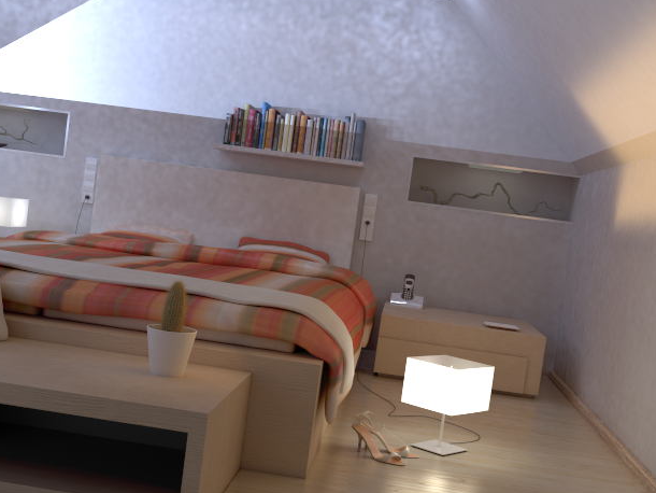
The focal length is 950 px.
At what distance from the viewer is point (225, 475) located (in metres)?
2.69

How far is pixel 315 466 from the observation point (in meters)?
3.09

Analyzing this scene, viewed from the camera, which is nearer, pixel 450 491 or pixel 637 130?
pixel 450 491

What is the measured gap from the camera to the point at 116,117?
6.05 metres

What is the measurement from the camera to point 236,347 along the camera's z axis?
305 centimetres

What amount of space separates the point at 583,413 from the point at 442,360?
1.25 m

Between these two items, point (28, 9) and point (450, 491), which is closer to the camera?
point (450, 491)

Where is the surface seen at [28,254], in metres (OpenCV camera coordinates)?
(-1.16, 0.03, 3.68)

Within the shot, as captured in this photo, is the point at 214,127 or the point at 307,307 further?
the point at 214,127

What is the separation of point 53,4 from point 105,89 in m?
0.63

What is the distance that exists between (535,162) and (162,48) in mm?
2415

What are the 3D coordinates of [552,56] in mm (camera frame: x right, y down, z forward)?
(1056, -893, 4532)

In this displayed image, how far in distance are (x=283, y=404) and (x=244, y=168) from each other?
322 cm

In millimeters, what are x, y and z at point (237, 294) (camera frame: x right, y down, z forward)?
(-314, 165, 3282)

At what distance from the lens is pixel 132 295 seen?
10.2ft

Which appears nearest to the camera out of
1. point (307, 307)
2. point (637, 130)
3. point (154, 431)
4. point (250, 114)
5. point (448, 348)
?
point (154, 431)

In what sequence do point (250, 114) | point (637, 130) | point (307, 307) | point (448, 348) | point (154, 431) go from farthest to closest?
1. point (250, 114)
2. point (448, 348)
3. point (637, 130)
4. point (307, 307)
5. point (154, 431)

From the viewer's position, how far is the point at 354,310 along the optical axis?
4188 mm

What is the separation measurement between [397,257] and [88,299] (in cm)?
310

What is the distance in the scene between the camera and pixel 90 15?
6047 mm

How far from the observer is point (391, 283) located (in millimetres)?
5923

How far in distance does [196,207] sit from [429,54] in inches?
67.4

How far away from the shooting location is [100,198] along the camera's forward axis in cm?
597
